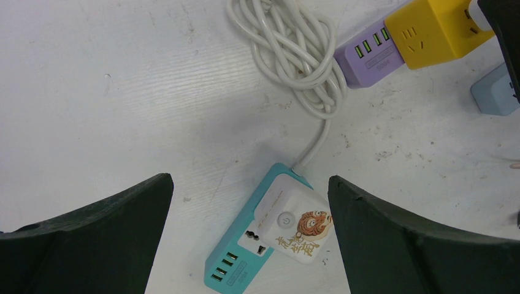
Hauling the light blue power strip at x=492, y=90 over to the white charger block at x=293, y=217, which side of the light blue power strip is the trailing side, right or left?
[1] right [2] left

1

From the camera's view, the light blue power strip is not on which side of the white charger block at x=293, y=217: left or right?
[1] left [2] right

1

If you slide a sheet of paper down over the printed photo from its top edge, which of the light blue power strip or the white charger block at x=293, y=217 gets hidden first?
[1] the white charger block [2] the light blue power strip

2

